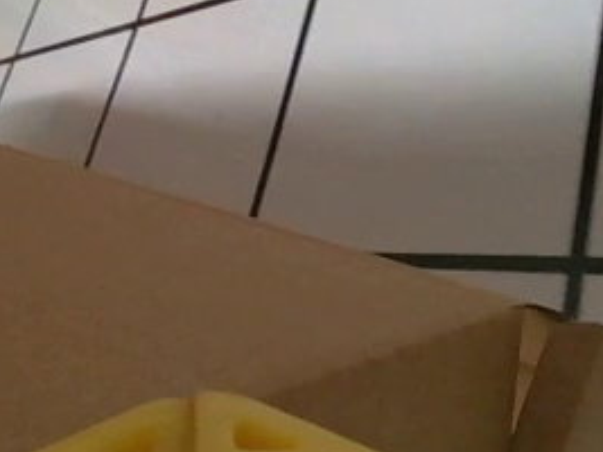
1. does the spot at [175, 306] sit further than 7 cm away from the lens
yes
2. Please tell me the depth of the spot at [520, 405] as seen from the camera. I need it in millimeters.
Maybe 146 mm.
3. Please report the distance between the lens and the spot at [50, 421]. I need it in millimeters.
The spot at [50, 421] sits about 115 mm away.
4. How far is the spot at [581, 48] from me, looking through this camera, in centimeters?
It's about 21.7 cm away.
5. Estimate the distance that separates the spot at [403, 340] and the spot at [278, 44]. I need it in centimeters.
Approximately 17.7 cm.
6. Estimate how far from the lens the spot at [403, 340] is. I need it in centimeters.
That's 13.3 cm.
